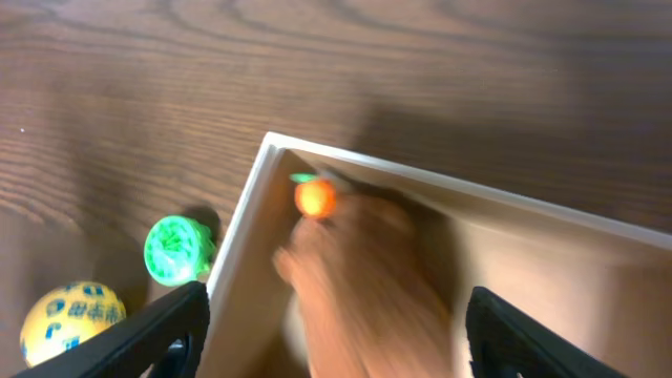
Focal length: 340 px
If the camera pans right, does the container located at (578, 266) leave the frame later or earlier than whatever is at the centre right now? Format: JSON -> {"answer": "later"}
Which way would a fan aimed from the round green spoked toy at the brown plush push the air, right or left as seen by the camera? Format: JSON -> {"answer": "right"}
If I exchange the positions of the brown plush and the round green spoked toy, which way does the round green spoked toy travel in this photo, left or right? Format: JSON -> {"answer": "right"}
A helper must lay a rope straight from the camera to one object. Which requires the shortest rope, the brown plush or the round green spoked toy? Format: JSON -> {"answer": "the brown plush"}
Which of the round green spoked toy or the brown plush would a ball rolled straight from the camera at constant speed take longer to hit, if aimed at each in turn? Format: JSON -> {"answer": "the round green spoked toy"}
